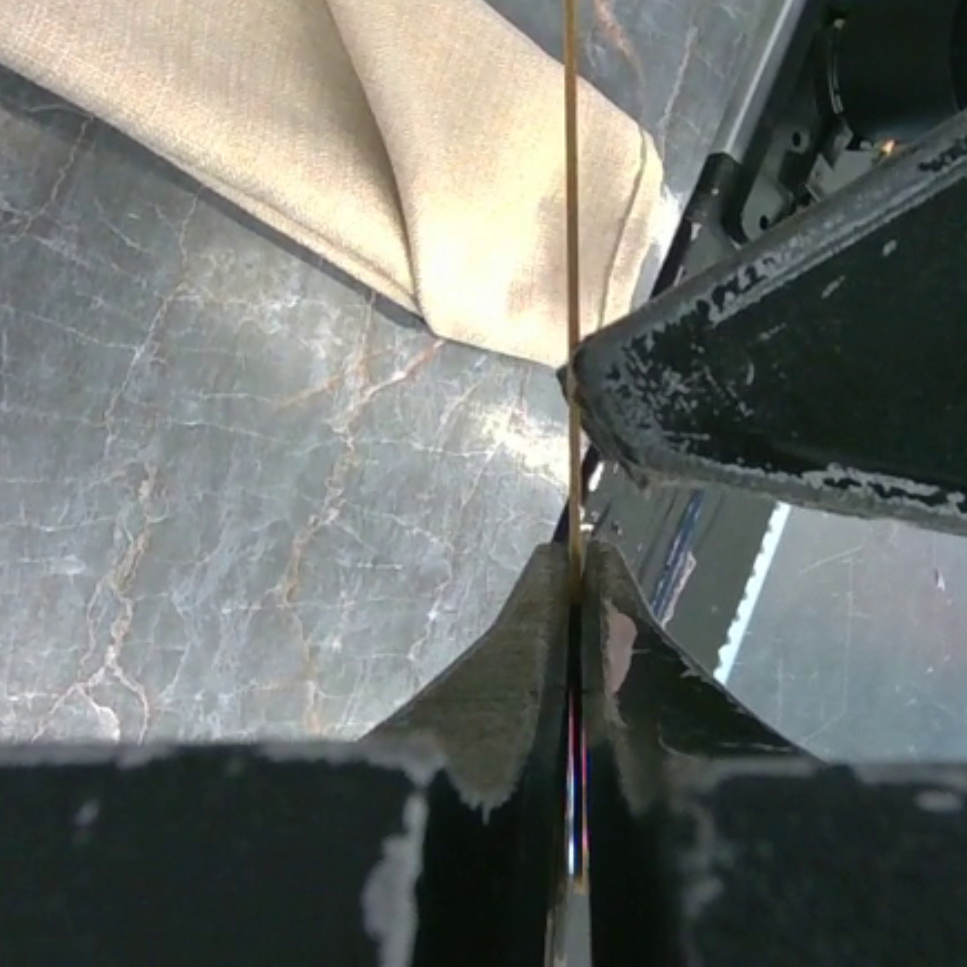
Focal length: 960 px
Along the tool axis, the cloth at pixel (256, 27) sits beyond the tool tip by 14.2 centimetres.
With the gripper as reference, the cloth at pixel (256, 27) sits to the left.
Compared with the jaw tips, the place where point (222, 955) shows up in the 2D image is lower.
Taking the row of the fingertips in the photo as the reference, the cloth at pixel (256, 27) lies above it.
